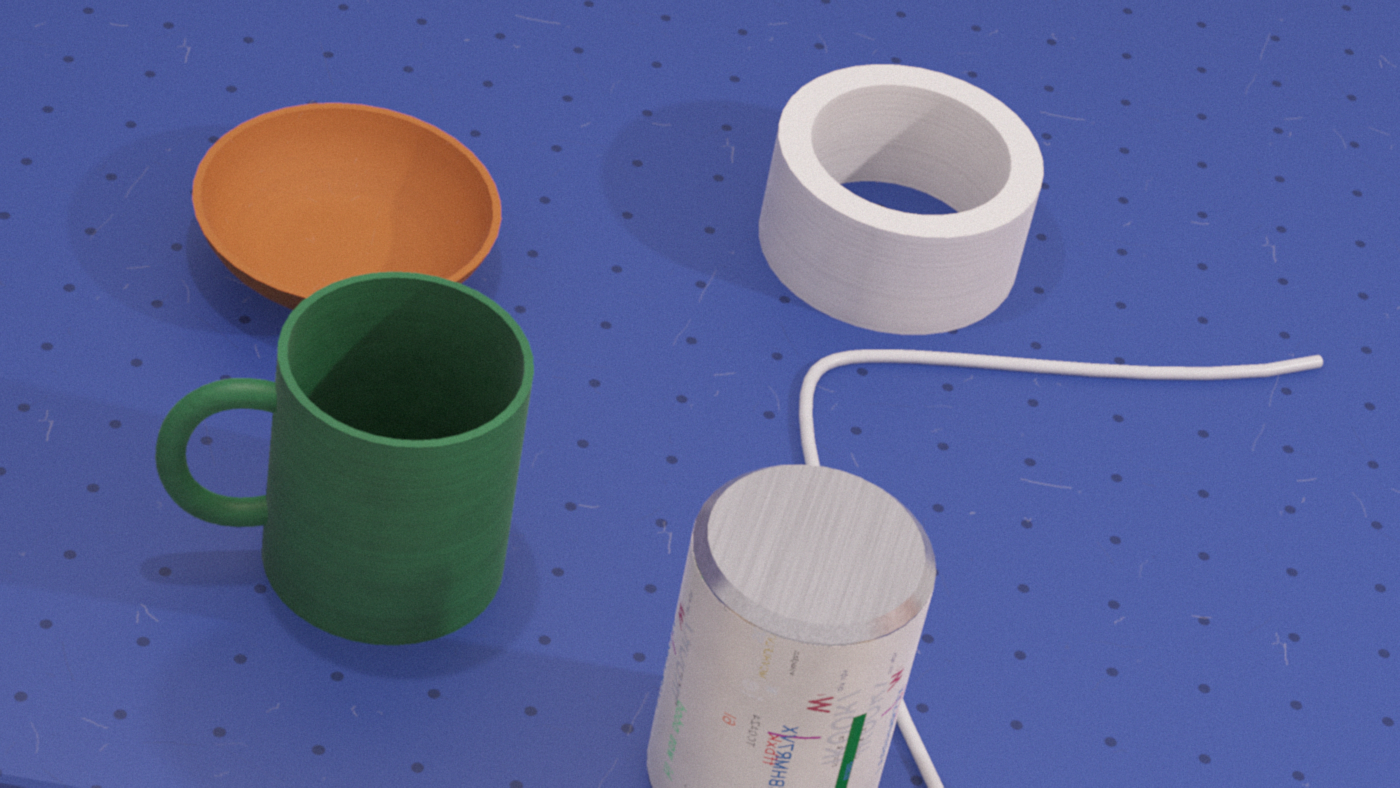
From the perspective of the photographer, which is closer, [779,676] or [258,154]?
[779,676]

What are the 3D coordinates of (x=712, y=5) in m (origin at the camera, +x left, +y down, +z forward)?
(-0.005, -0.159, 1.377)

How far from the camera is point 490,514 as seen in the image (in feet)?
3.540

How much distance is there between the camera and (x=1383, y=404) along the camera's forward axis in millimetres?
1258

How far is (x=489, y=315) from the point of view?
109.0 cm

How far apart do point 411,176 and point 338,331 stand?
0.165 metres

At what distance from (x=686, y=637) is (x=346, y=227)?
29.0 centimetres

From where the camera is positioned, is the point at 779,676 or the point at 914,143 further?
the point at 914,143

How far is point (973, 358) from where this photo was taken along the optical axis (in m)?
1.236

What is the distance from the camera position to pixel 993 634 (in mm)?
1142

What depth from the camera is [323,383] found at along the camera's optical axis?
1111 millimetres

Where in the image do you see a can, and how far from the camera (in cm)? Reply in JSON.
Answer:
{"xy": [791, 634], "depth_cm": 98.1}

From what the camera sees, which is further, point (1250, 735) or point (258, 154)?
point (258, 154)

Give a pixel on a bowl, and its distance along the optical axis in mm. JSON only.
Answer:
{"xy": [342, 199], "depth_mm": 1250}

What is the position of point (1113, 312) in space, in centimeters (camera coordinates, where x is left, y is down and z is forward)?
(-15.7, -3.1, 127.3)

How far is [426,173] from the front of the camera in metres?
1.250

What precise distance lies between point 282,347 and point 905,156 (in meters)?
0.329

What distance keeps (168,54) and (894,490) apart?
34.1 centimetres

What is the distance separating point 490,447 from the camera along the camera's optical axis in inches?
41.47
